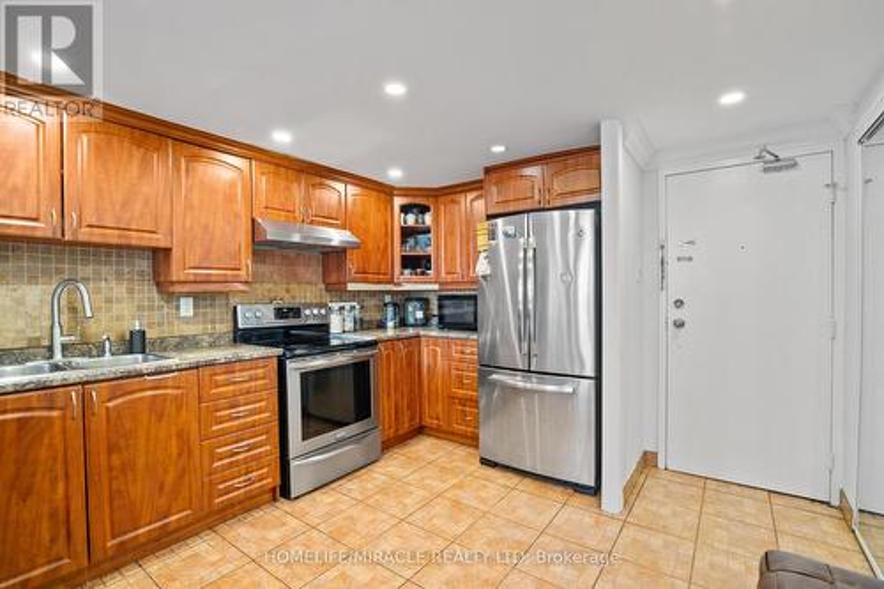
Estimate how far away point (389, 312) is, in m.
3.953
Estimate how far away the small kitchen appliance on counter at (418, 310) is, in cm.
402.0
